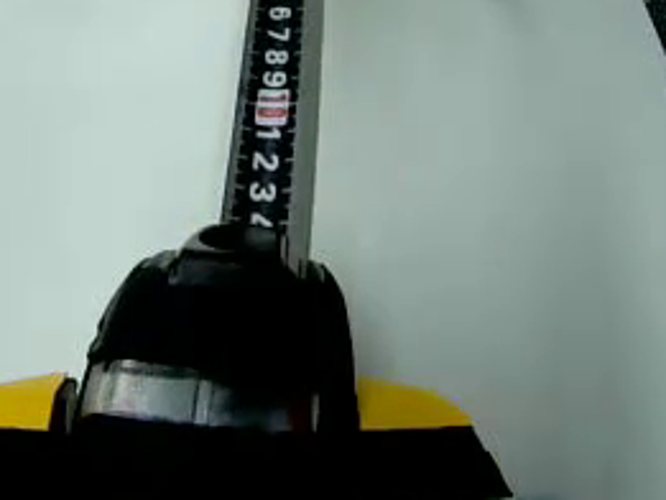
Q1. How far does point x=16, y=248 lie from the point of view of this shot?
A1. 16.2 cm

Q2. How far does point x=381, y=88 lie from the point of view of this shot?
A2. 19.5 cm

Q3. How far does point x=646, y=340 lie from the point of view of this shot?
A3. 17.6 cm

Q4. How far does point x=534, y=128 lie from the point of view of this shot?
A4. 19.6 cm

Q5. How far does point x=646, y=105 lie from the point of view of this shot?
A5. 20.5 cm

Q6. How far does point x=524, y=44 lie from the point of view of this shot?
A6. 20.8 cm

